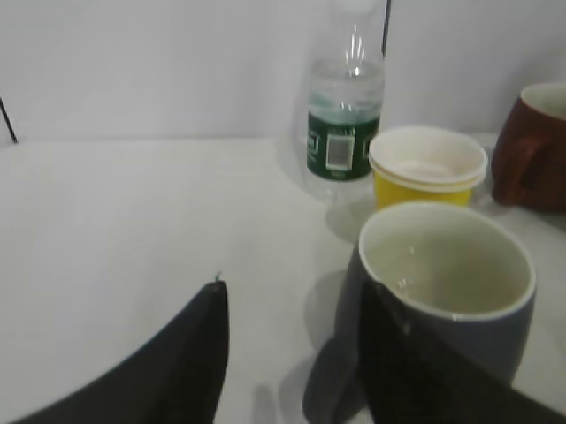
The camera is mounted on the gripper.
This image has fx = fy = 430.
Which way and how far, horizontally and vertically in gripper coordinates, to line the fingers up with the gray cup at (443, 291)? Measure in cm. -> 7.6 right / 4.6 down
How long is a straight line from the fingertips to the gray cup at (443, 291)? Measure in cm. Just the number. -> 12.4
